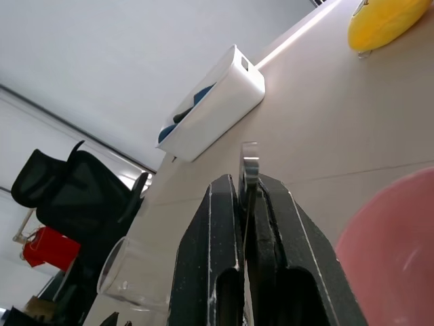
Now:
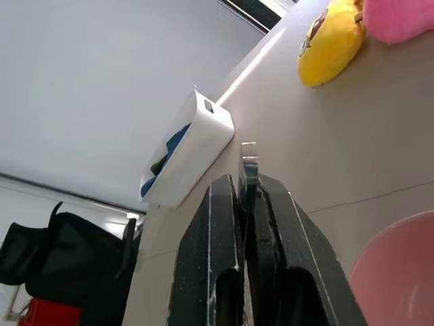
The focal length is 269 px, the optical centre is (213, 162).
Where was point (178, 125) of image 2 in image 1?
[210, 80]
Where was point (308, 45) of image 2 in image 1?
[365, 3]
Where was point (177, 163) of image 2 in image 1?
[200, 114]
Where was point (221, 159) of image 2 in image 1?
[245, 120]
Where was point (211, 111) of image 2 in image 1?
[246, 69]
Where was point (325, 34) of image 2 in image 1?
out of view
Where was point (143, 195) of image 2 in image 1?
[160, 141]
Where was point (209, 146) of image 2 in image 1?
[236, 104]
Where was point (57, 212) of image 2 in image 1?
[78, 149]
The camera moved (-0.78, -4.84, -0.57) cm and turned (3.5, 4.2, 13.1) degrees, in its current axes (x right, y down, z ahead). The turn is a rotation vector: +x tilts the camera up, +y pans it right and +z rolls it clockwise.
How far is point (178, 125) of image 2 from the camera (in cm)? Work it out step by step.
Match in image 1: (210, 80)
Lens distortion: small
Without the rotation = (210, 80) rotated by (-3.5, -4.2, -13.1) degrees = (174, 102)
Parallax in y = 102 - 125 = -23 px
Pixels from centre = 102 - 162 = -60 px
Depth = (focal length · move down - pixels from centre · move ahead) / parallax = (269 · (-4.84) - (-60) · (-0.57)) / (-23) = (-1301.96 - 34.2) / (-23) = -1336.16 / (-23) = 58.1 cm
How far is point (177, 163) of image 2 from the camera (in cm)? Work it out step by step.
Match in image 1: (200, 114)
Lens distortion: small
Without the rotation = (200, 114) rotated by (-3.5, -4.2, -13.1) degrees = (172, 137)
Parallax in y = 137 - 163 = -26 px
Pixels from centre = 137 - 162 = -25 px
Depth = (focal length · move down - pixels from centre · move ahead) / parallax = (269 · (-4.84) - (-25) · (-0.57)) / (-26) = (-1301.96 - 14.25) / (-26) = -1316.21 / (-26) = 50.6 cm
